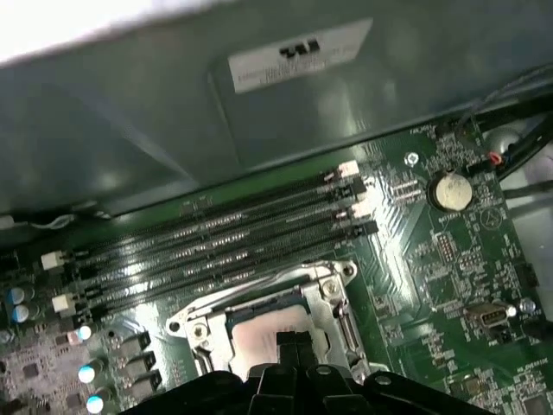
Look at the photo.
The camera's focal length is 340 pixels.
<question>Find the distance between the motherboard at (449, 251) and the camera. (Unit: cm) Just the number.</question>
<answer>18.4</answer>
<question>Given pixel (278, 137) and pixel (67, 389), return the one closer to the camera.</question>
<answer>pixel (278, 137)</answer>
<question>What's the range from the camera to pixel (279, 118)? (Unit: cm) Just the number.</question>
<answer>11.0</answer>
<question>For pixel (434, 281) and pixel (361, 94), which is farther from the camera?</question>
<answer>pixel (434, 281)</answer>
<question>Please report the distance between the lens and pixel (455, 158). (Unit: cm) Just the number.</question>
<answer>18.8</answer>
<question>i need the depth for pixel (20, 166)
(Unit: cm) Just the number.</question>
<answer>9.0</answer>
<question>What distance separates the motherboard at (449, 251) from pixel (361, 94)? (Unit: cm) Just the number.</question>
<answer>11.5</answer>
